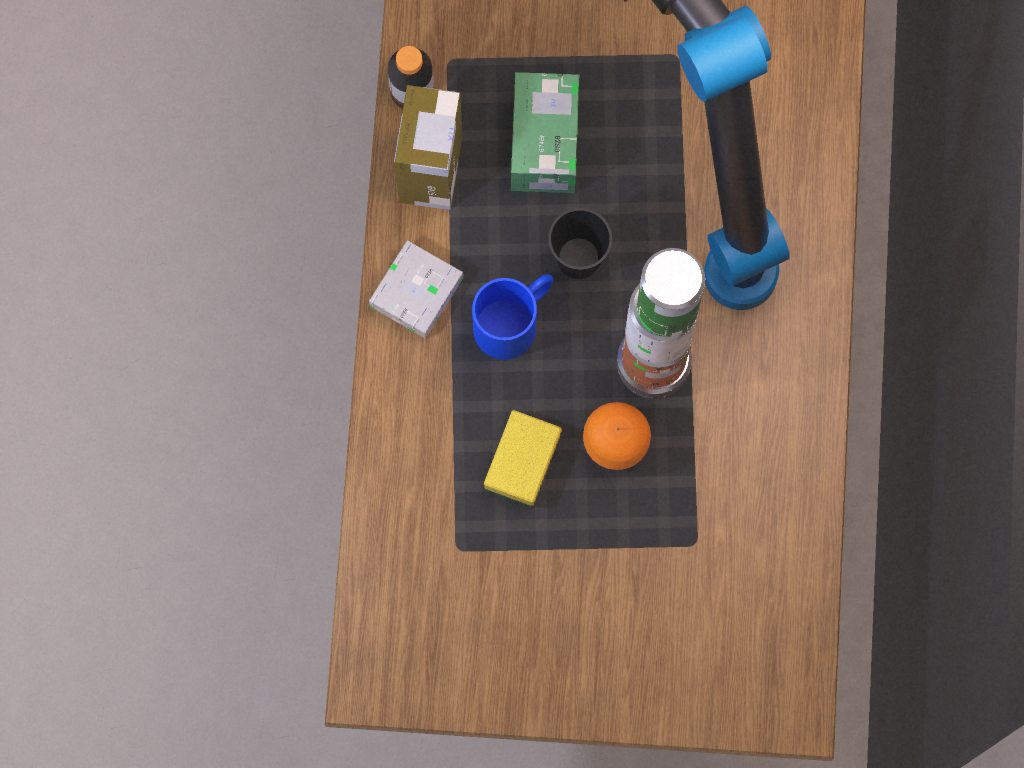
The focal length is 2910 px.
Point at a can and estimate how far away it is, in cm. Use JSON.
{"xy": [670, 292], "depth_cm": 299.4}
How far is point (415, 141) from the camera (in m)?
3.262
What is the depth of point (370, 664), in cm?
328.5
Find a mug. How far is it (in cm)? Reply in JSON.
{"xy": [507, 315], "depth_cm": 337.4}
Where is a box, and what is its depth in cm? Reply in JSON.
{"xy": [428, 147], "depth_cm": 326.0}
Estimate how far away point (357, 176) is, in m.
4.078
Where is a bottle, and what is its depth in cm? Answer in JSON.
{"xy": [408, 72], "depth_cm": 333.7}
